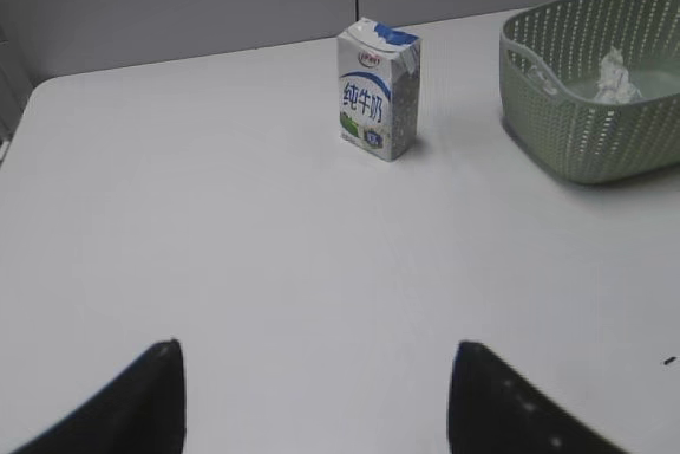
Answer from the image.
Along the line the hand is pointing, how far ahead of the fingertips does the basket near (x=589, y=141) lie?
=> 31.0 centimeters.
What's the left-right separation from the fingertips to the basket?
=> Right by 19.8 centimeters.
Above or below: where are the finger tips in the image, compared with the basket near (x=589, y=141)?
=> Below.
